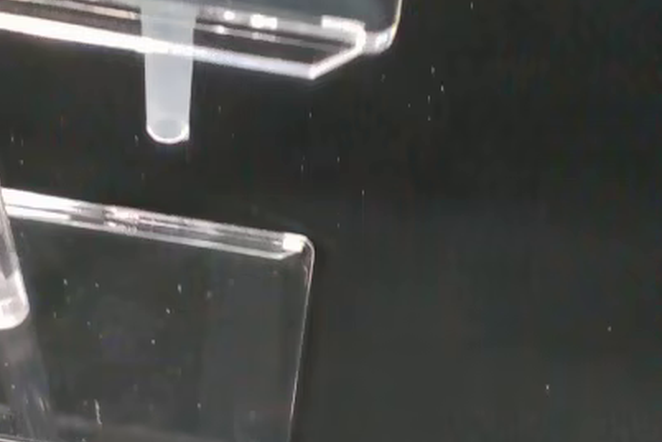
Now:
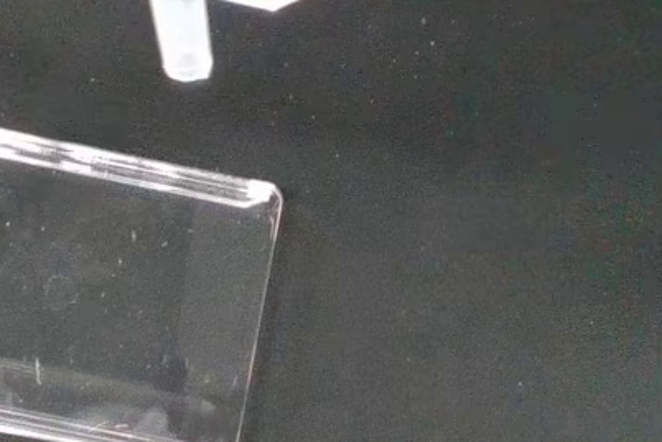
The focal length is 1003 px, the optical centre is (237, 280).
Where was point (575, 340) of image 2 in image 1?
[593, 366]
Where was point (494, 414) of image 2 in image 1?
[522, 438]
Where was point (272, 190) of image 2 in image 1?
[304, 241]
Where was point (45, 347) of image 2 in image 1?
[102, 392]
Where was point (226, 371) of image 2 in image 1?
[270, 407]
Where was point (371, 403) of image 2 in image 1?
[406, 431]
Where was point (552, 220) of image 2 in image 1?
[565, 257]
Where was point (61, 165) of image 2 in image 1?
[109, 227]
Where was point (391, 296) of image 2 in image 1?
[418, 332]
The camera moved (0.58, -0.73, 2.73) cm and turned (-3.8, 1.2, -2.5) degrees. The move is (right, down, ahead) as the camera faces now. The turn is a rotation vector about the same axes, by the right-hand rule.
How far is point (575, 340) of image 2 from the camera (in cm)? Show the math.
Same point in image 1: (593, 366)
Lens distortion: small
With the camera's turn undone = (593, 366) rotated by (3.8, -1.2, 2.5) degrees = (566, 314)
Shift in y = 314 - 340 = -26 px
Pixels from centre = 314 - 280 = 34 px
Depth = (focal length · move down - pixels from centre · move ahead) / shift = (1003 · (-0.73) - 34 · 2.73) / (-26) = (-732.19 - 92.82) / (-26) = -825.01 / (-26) = 31.7 cm
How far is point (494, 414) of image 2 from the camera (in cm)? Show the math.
Same point in image 1: (522, 438)
Lens distortion: small
With the camera's turn undone = (522, 438) rotated by (3.8, -1.2, 2.5) degrees = (491, 381)
Shift in y = 381 - 414 = -33 px
Pixels from centre = 381 - 280 = 101 px
Depth = (focal length · move down - pixels from centre · move ahead) / shift = (1003 · (-0.73) - 101 · 2.73) / (-33) = (-732.19 - 275.73) / (-33) = -1007.92 / (-33) = 30.5 cm
